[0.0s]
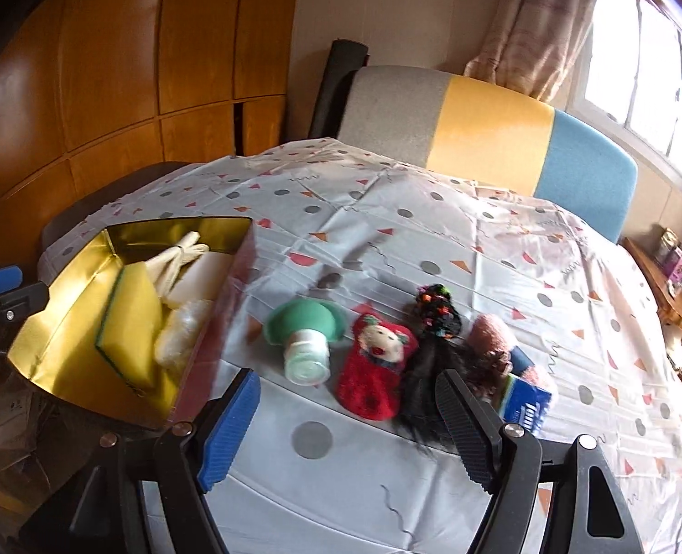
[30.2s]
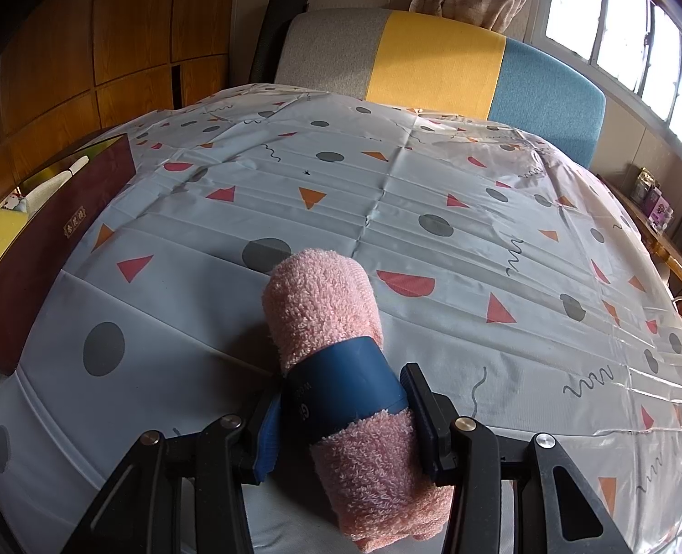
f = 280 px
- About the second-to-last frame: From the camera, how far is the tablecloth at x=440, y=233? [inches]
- 18.8 inches.
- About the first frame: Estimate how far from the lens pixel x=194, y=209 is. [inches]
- 18.5 inches.
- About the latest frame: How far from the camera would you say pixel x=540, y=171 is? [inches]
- 14.3 inches.
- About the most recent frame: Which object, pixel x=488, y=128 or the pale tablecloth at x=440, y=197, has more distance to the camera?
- Pixel x=488, y=128.
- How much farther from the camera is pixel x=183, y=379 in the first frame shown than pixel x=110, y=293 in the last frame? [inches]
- 1.1 inches.
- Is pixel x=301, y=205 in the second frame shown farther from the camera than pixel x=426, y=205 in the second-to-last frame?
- No.
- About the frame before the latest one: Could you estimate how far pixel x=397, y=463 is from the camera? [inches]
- 7.0 inches.
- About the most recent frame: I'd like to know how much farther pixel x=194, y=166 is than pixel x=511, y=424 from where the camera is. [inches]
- 6.0 inches.
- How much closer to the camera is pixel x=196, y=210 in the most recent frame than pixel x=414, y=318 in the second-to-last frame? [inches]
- 4.2 inches.
